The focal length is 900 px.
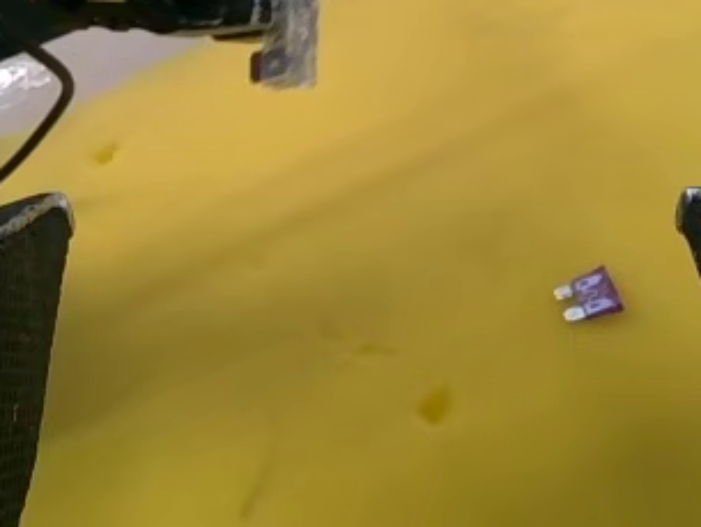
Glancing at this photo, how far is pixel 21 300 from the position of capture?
3.38 inches

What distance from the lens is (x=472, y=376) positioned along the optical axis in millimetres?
300

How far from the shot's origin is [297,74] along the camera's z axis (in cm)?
12.7

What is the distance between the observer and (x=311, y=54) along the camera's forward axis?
128 millimetres

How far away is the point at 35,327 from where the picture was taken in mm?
90

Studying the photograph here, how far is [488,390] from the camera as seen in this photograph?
29.4 centimetres

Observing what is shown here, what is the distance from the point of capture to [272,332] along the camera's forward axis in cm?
33.6

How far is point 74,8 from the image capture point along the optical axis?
0.187 metres

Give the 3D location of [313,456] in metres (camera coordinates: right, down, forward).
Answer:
(-0.012, 0.060, 0.295)

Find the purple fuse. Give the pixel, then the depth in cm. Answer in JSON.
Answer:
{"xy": [591, 295], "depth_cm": 30.8}

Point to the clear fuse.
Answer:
[288, 26]
